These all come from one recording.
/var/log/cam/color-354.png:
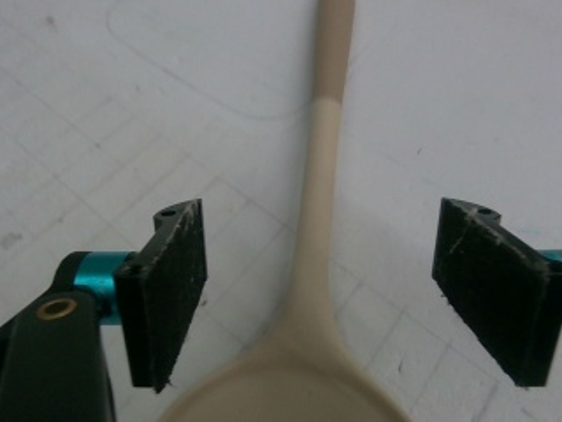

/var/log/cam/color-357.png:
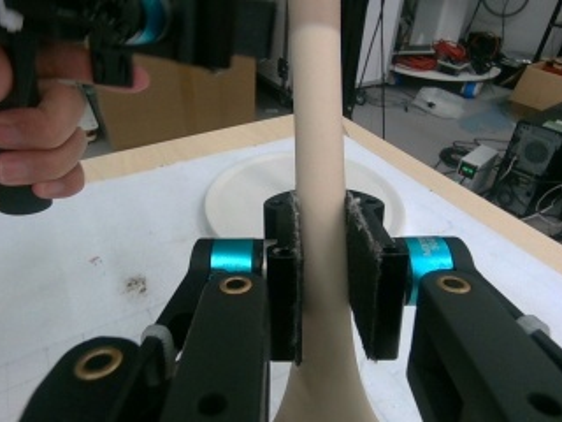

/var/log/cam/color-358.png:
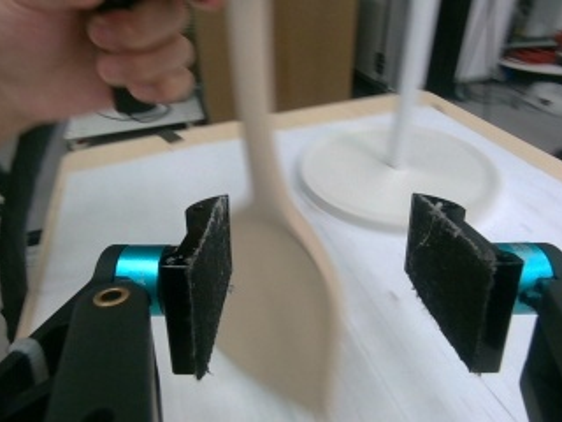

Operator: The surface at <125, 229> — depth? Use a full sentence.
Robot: The surface at <125, 229> appears at a camera distance of 364 mm.
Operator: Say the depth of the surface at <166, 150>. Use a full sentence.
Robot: The surface at <166, 150> has a depth from the camera of 493 mm.
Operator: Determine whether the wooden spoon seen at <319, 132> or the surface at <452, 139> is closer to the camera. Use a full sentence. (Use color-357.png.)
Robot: Checking the wooden spoon seen at <319, 132> against the surface at <452, 139>, the one with less depth is the wooden spoon seen at <319, 132>.
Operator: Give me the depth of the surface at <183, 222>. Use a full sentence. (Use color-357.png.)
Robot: Measured from the camera, the surface at <183, 222> is 385 mm away.
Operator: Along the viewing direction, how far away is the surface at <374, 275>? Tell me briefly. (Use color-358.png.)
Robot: The depth of the surface at <374, 275> is 303 mm.
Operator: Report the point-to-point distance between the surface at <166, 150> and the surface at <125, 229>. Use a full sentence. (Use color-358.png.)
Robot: A string stretched from the surface at <166, 150> to the surface at <125, 229> would measure 161 mm.
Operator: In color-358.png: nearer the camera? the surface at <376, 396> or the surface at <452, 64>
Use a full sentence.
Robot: The surface at <376, 396> and the surface at <452, 64> differ in depth, and the closer of them is the surface at <376, 396>.
